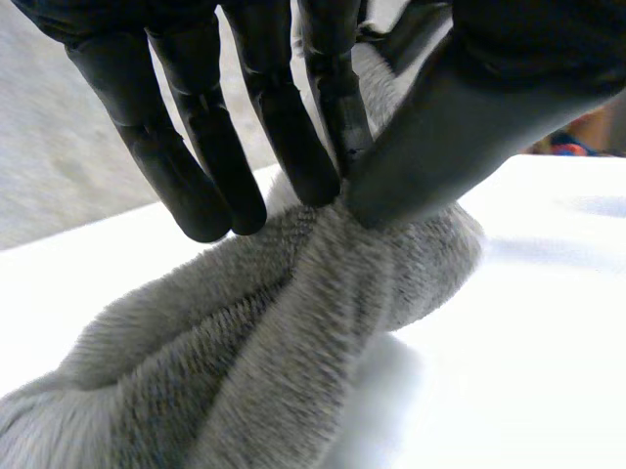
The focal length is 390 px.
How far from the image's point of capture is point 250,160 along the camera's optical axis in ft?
2.988

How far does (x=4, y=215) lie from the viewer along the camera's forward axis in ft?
2.061

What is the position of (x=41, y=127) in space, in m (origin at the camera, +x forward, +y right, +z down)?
(0.637, -0.456, -0.185)

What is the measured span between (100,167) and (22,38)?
0.726 feet

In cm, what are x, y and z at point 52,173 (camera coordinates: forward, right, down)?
(66.0, -45.3, -11.2)

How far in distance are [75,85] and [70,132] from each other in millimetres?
81

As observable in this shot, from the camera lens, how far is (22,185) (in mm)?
636

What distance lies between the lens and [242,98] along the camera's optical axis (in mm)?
863

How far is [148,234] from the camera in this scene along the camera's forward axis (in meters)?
0.599

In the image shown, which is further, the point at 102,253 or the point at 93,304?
the point at 102,253

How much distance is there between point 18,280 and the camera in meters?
0.508

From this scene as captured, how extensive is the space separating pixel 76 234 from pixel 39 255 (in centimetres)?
7.7

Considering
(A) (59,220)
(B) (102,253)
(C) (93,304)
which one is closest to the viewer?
(C) (93,304)

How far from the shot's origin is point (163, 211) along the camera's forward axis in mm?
718

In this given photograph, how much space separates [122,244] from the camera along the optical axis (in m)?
0.573

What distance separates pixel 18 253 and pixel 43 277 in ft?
0.537

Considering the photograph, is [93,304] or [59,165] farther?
[59,165]
